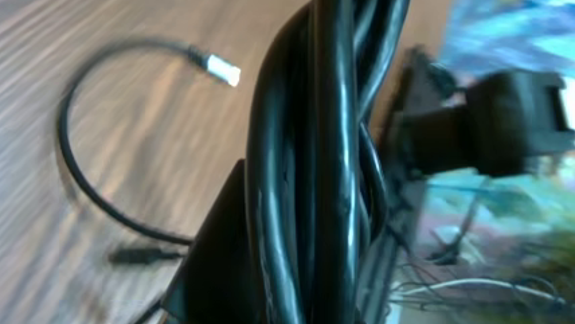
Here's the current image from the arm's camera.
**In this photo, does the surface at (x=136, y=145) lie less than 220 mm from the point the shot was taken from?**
Nope.

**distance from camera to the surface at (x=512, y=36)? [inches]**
The depth is 34.7 in.

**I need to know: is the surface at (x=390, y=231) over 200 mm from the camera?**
Yep.

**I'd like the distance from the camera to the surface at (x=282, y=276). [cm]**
About 6.8 cm from the camera.

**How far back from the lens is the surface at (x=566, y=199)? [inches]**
Approximately 47.6 in.

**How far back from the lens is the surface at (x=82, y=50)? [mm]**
264 mm or so.

